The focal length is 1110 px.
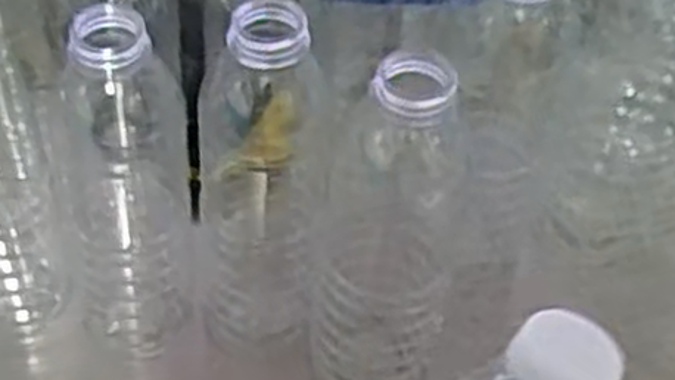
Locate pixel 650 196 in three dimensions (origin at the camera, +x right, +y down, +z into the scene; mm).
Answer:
(174, 5, 653)

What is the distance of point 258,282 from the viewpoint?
54.6cm

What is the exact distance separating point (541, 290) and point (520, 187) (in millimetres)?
59

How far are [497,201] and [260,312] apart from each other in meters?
0.15

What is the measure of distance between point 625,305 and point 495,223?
0.292 ft

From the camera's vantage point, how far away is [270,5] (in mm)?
450

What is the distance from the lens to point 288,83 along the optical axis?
18.19 inches

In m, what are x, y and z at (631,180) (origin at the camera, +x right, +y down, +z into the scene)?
(0.163, -0.004, 0.651)

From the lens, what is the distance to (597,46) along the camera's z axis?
2.198ft

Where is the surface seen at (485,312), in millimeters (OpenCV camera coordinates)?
(81, 69, 629)

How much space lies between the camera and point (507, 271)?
635 millimetres

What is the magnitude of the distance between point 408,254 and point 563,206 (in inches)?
6.55

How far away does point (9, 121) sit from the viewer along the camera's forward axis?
562 millimetres

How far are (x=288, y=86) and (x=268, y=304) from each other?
160mm

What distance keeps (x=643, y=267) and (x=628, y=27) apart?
0.14 metres

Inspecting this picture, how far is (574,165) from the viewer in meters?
0.65

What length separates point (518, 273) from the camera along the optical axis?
2.092ft

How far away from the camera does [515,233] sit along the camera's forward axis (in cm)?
63.9
